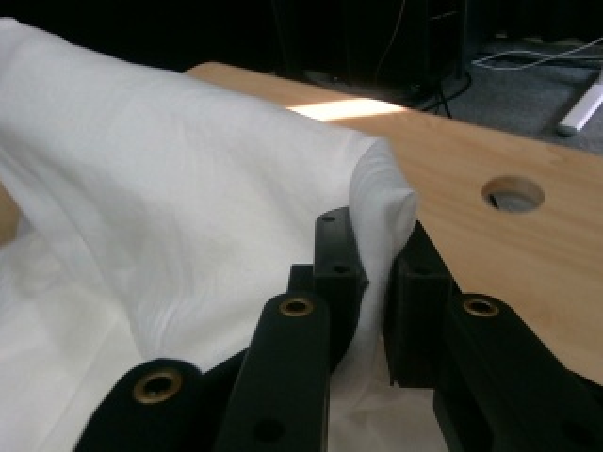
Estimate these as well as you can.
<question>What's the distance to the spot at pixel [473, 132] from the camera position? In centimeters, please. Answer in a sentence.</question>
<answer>It's about 40.8 cm away.</answer>
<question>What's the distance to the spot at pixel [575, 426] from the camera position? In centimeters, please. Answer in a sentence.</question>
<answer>It's about 4.6 cm away.</answer>
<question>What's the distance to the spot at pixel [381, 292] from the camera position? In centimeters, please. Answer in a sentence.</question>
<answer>It's about 8.5 cm away.</answer>
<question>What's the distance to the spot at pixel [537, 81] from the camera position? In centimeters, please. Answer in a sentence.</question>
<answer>It's about 165.6 cm away.</answer>
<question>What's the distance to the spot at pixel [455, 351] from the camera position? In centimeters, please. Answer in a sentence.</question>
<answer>It's about 6.7 cm away.</answer>
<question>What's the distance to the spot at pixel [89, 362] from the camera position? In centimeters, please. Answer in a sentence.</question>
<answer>It's about 27.4 cm away.</answer>
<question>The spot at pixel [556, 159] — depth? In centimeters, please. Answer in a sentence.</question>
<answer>It's 35.8 cm away.</answer>
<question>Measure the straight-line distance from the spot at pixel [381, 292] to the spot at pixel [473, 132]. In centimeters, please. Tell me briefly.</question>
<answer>approx 37.6 cm</answer>
